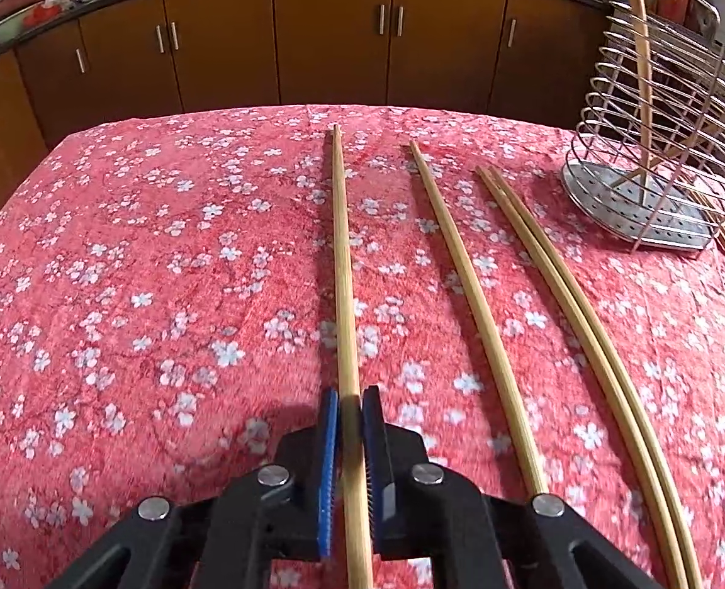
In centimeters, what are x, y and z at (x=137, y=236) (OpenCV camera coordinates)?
(-12.2, -3.2, 18.4)

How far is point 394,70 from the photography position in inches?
46.22

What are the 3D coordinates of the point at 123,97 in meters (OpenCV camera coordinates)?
(-0.921, -0.773, 1.159)

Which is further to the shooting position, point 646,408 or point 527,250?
point 527,250

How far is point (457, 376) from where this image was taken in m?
0.140

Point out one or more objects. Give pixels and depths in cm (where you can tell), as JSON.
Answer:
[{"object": "red flowered tablecloth", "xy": [133, 302], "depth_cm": 15.5}, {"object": "single chopstick", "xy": [472, 302], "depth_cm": 15.9}, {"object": "wire utensil holder", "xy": [661, 145]}, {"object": "long bamboo chopstick", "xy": [343, 271], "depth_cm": 16.5}]

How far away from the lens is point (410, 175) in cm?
22.5

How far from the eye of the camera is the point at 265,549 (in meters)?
0.061

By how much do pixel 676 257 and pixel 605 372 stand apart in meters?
0.141

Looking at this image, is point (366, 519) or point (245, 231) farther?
point (245, 231)

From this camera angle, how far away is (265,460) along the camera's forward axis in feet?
0.382

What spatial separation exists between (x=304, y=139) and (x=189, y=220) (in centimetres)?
10.4

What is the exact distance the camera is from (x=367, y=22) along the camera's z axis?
1.035 m

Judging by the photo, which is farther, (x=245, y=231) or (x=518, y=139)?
(x=518, y=139)

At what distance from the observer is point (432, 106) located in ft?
4.213

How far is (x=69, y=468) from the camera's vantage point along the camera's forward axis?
10.3 centimetres

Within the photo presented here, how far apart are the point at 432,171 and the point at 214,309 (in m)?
0.153

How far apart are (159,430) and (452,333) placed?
0.388 feet
